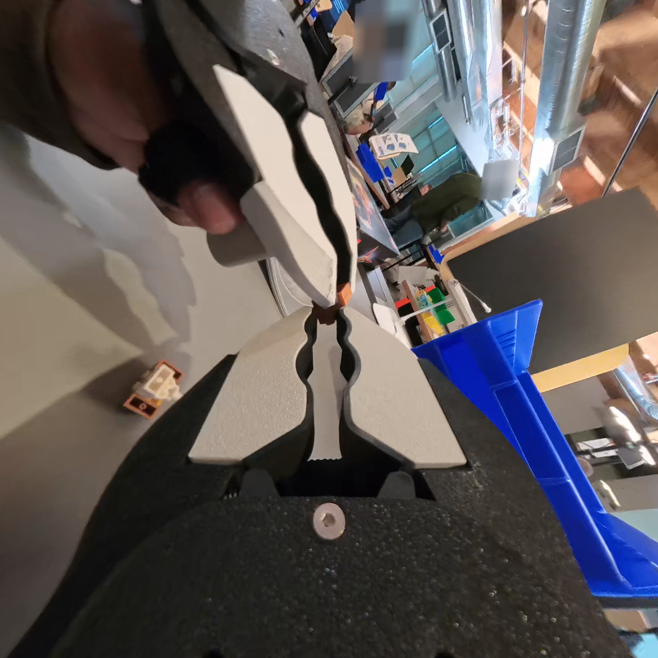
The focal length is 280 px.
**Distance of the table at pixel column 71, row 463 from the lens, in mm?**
~126 mm

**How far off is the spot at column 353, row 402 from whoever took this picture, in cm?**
~7.8 cm

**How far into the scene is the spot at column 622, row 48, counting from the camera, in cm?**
~267.1 cm

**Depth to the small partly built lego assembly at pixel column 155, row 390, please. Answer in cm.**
~14.6 cm

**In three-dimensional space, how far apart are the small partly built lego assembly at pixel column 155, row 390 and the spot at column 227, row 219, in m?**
~0.099 m

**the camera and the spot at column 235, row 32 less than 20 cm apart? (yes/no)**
yes

